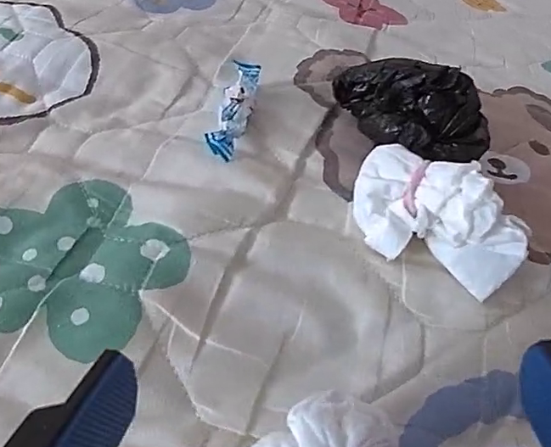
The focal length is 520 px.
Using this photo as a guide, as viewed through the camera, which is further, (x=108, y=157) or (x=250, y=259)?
(x=108, y=157)

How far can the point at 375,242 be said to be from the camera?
22.8cm

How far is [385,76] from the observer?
0.270 meters

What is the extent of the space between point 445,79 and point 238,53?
146mm

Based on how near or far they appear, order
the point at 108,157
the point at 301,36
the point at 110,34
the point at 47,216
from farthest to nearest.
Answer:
the point at 301,36 > the point at 110,34 > the point at 108,157 > the point at 47,216

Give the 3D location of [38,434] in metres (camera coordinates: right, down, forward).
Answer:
(-0.042, 0.037, 0.080)

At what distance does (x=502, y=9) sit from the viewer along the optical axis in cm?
55.8

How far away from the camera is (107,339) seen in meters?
0.178

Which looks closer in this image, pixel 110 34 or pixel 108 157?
pixel 108 157

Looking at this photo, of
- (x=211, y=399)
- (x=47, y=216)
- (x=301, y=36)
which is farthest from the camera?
(x=301, y=36)

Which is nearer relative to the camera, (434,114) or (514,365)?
(514,365)

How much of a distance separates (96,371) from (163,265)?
106 mm

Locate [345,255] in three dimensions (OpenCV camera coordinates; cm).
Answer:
(3.1, 1.4, 23.0)

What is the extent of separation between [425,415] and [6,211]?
19.3 centimetres

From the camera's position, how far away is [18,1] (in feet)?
1.132

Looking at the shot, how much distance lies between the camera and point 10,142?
242 millimetres

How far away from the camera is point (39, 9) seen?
0.337m

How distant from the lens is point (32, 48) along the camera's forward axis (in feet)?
0.978

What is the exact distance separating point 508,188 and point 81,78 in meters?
0.264

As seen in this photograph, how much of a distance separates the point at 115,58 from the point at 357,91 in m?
0.153

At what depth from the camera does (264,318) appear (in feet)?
0.655

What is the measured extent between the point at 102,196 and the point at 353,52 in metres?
0.226

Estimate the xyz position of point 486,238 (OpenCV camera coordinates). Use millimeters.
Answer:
(89, 7, 209)
